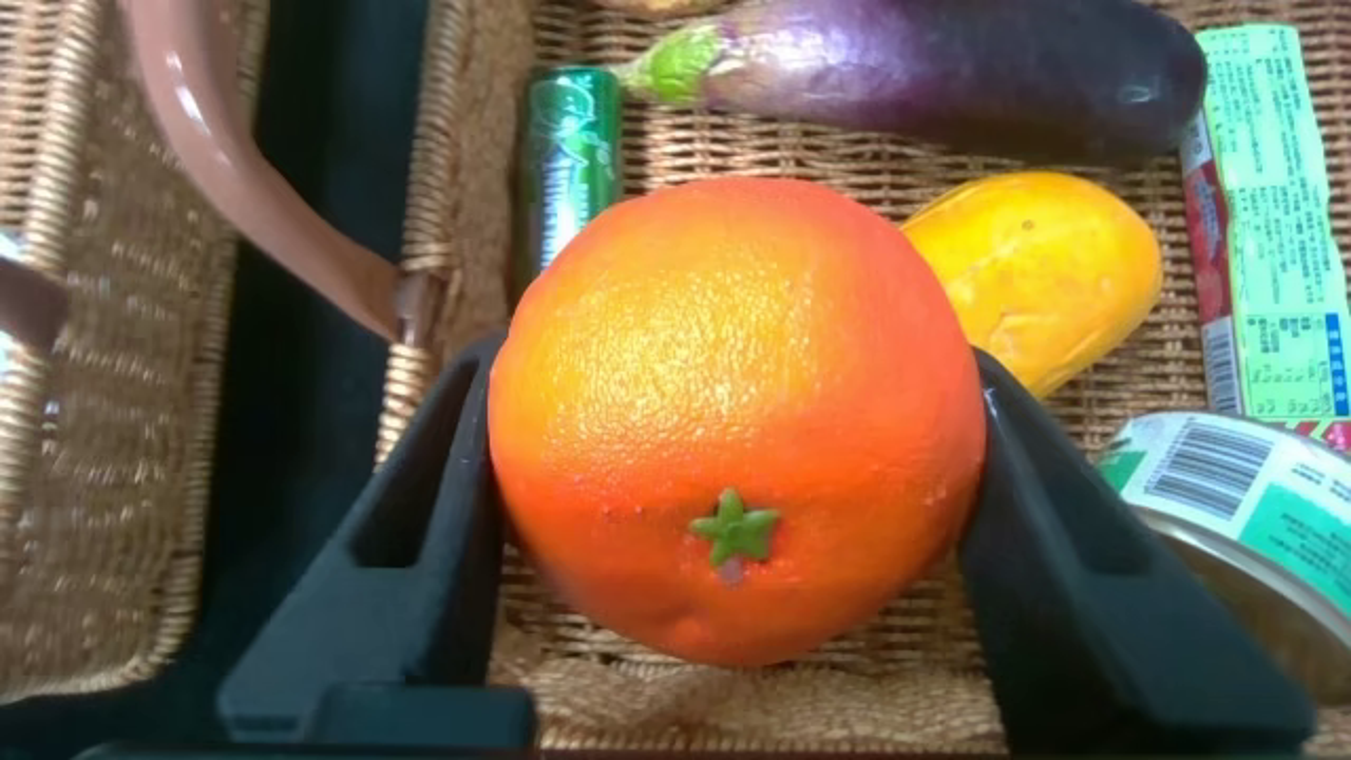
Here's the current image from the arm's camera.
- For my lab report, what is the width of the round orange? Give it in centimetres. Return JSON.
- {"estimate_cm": 6.6}
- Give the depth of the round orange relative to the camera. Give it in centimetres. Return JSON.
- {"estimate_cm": 8.0}
